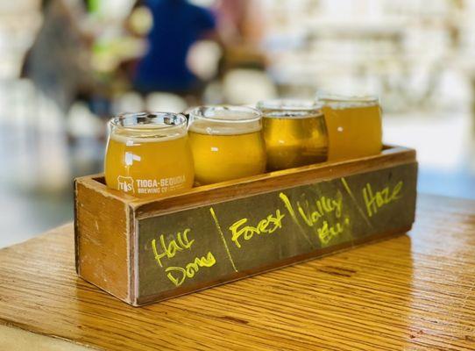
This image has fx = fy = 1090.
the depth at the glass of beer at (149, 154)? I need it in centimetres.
80.9 cm
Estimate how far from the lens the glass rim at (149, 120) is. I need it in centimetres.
85.1 cm
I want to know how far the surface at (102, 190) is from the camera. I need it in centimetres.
81.8 cm
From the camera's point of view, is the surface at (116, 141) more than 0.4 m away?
yes
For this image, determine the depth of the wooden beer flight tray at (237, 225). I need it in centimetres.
84.8 cm
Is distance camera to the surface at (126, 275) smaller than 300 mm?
no
